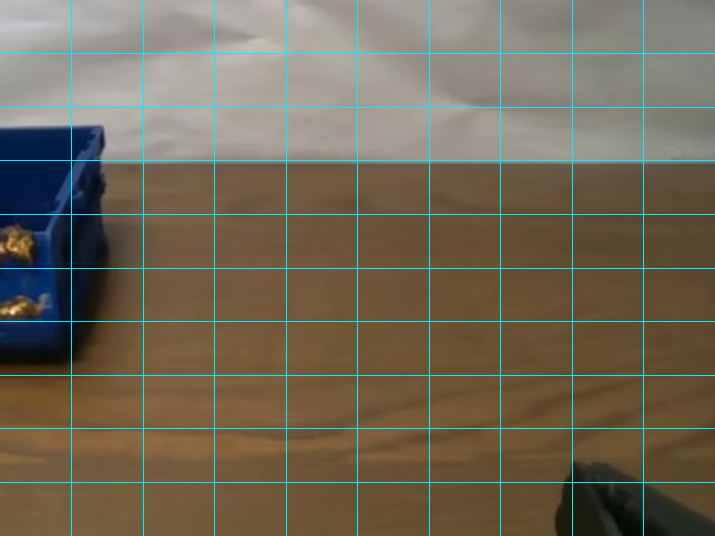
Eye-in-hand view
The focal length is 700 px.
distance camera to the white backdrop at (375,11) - 560 mm.
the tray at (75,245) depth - 374 mm.
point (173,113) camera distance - 569 mm.
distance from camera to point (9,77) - 516 mm.
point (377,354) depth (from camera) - 402 mm.
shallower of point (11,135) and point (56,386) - Point (56,386).
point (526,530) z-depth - 309 mm.
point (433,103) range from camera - 611 mm.
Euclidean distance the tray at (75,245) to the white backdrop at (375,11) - 318 mm.
